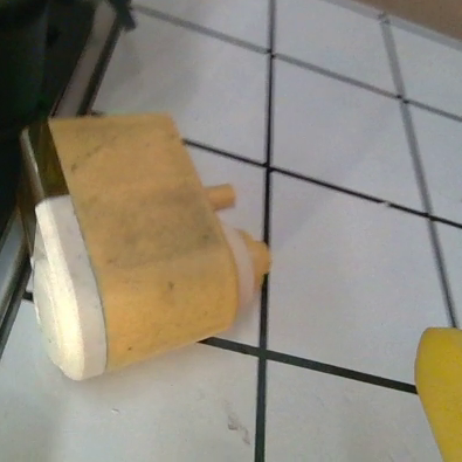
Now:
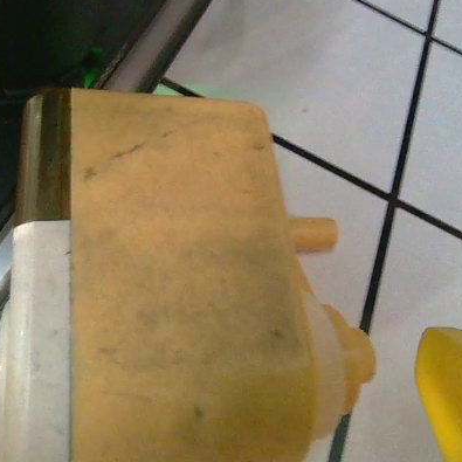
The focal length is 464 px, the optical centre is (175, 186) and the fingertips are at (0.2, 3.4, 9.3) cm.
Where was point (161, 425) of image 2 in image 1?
[151, 295]
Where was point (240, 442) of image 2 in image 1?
[197, 300]
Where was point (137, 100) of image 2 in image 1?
[90, 121]
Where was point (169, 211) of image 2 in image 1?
[126, 181]
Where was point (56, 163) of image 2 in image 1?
[50, 165]
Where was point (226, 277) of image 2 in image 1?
[169, 212]
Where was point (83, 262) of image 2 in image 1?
[84, 216]
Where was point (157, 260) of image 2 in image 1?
[127, 209]
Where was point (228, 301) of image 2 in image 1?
[173, 224]
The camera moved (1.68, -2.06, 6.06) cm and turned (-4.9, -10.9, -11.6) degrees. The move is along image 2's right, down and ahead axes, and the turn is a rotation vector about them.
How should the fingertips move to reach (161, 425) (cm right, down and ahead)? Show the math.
In image 1: (151, 295)
Lens distortion: small
Corrected for the turn = (151, 295) rotated by (4.9, 10.9, 11.6) degrees = (222, 256)
Parallax in y = 256 - 425 = -169 px
Pixels from centre = 256 - 186 = 70 px
Depth = (focal length × move down - pixels from centre × move ahead) / parallax = (464 × (-2.06) - 70 × 6.06) / (-169) = (-955.84 - 424.2) / (-169) = -1380.04 / (-169) = 8.2 cm
Right of the camera = (x - centre x) × depth / focal length = (161 - 175) × 8.2 / 464 = -0.2 cm
Down from the camera = (y - centre y) × depth / focal length = (425 - 186) × 8.2 / 464 = 4.2 cm
From the fingertips = (right, down, depth) - fingertips = (-0.2, 4.2, 8.2) - (0.2, 3.4, 9.3) = (-0.4, 0.8, -1.1) cm
Would closing now pinch that exact spot? yes
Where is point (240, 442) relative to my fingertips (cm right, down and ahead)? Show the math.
In image 1: (197, 300)
Lens distortion: small
Corrected for the turn = (197, 300) rotated by (4.9, 10.9, 11.6) degrees = (266, 272)
Parallax in y = 272 - 442 = -170 px
Pixels from centre = 272 - 186 = 86 px
Depth = (focal length × move down - pixels from centre × move ahead) / parallax = (464 × (-2.06) - 86 × 6.06) / (-170) = (-955.84 - 521.16) / (-170) = -1477 / (-170) = 8.7 cm
Right of the camera = (x - centre x) × depth / focal length = (240 - 175) × 8.7 / 464 = 1.2 cm
Down from the camera = (y - centre y) × depth / focal length = (442 - 186) × 8.7 / 464 = 4.8 cm
From the fingertips = (right, down, depth) - fingertips = (1.2, 4.8, 8.7) - (0.2, 3.4, 9.3) = (1.0, 1.4, -0.6) cm
Would closing now pinch that exact spot? maybe
